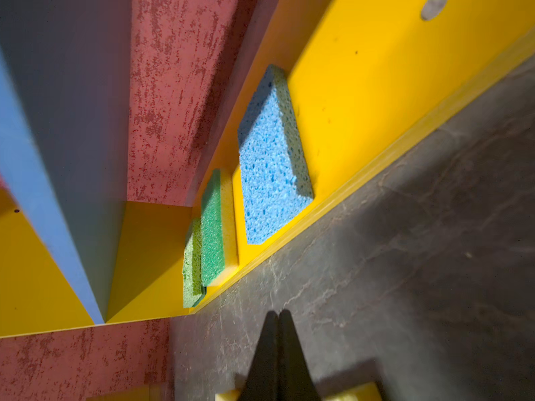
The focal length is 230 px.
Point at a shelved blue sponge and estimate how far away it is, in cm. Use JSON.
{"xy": [275, 178], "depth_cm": 15.2}
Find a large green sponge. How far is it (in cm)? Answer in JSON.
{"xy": [219, 261], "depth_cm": 21.9}
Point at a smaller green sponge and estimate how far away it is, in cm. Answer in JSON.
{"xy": [193, 287], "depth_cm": 30.7}
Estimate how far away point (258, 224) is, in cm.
16.8
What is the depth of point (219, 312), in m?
0.29
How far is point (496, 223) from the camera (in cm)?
7.4
